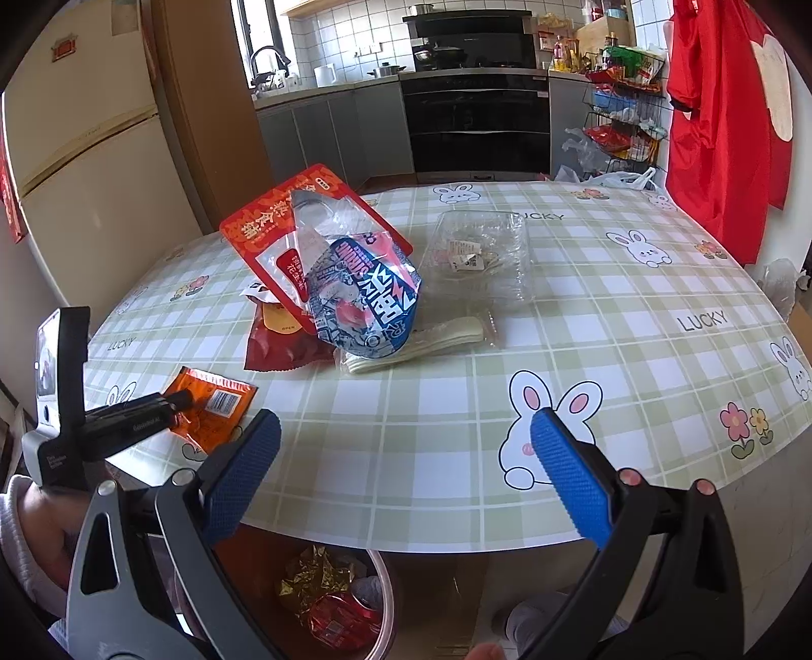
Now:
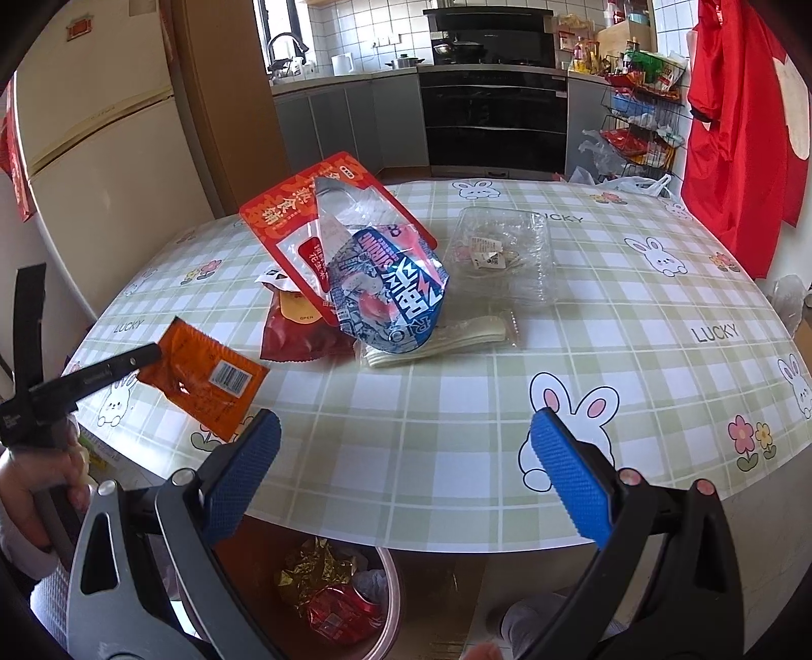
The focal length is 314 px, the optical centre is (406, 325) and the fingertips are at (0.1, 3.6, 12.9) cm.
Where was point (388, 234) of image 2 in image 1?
[363, 242]
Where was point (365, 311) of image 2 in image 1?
[342, 318]
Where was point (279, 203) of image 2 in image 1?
[257, 218]
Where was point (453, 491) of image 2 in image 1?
[434, 491]
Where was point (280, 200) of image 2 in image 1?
[258, 215]
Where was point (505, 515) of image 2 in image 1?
[487, 514]
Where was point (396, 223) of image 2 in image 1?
[371, 231]
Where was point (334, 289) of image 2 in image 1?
[312, 299]
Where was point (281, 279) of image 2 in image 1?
[264, 291]
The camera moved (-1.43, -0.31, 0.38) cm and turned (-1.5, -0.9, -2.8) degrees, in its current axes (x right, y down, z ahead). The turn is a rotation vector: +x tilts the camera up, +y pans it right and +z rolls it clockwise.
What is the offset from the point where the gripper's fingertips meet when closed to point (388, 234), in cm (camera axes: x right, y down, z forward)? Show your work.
In image 1: (363, 242)
Lens distortion: small
Without the rotation = (363, 242) rotated by (1.5, 0.9, 2.8) degrees = (372, 231)
Disparity in x = 372 - 388 = -16 px
Pixels from centre = 372 - 406 = -34 px
Depth = (focal length · move right - pixels from centre · move ahead) / disparity = (314 · (-1.43) - (-34) · 0.38) / (-16) = (-449.02 - (-12.92)) / (-16) = -436.1 / (-16) = 27.3 cm
Right of the camera ≈ -1.6 cm
Down from the camera ≈ -8.2 cm
From the fingertips = (right, down, depth) - fingertips = (-1.6, -8.2, 27.3) - (0.1, 3.6, 12.9) = (-1.7, -11.8, 14.4) cm
Between the fingers? no
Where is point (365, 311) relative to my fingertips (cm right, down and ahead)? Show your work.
In image 1: (342, 318)
Lens distortion: too large to triangulate
Estimated depth ≈ 23.1 cm
Right of the camera = (x - centre x) · depth / focal length = (365 - 406) · 23.1 / 314 = -3.0 cm
Down from the camera = (y - centre y) · depth / focal length = (311 - 325) · 23.1 / 314 = -1.0 cm
From the fingertips = (right, down, depth) - fingertips = (-3.0, -1.0, 23.1) - (0.1, 3.6, 12.9) = (-3.1, -4.6, 10.2) cm
Between the fingers? no
